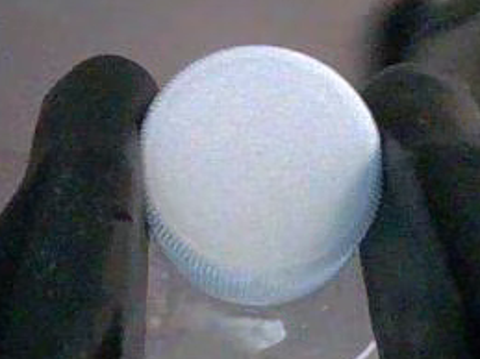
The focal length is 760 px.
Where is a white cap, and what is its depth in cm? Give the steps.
Location: (258, 139)
Opposite edges: (253, 48), (272, 304)
Span in the image = sqrt((272 - 253)**2 + (304 - 48)**2) = 257 px
Actual span ~ 3.0 cm
Depth = focal length * actual span / span in the image = 760 * 3.0 / 257 = 8.9 cm
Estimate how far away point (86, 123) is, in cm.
8.5
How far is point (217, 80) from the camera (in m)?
0.089
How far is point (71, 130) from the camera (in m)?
0.084
